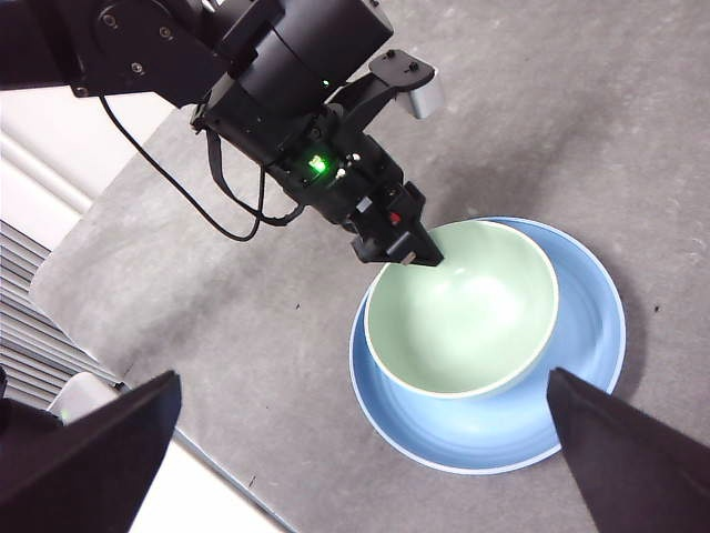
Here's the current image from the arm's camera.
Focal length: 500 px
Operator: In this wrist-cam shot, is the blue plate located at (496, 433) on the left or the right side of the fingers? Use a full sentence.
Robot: Relative to the gripper, the blue plate located at (496, 433) is on the right.
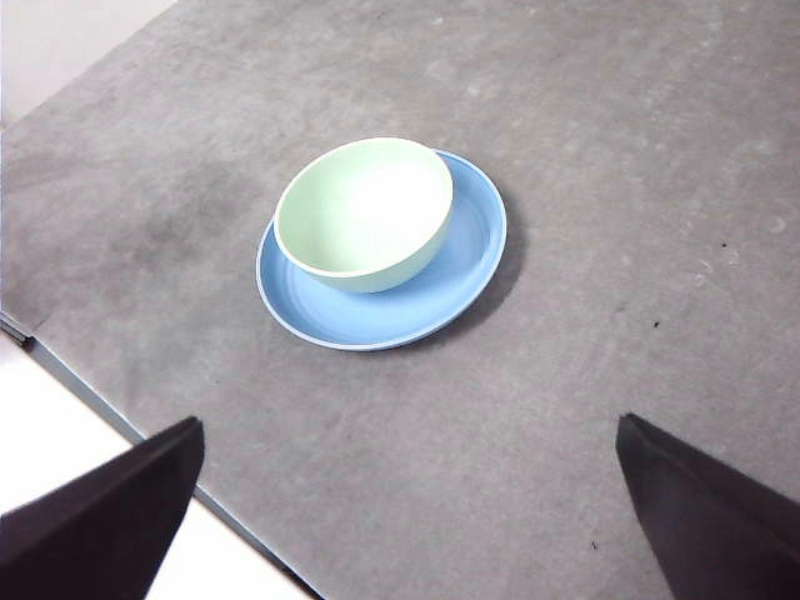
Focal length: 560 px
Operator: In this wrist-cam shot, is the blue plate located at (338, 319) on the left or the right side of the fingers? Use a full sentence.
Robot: Relative to the gripper, the blue plate located at (338, 319) is on the left.
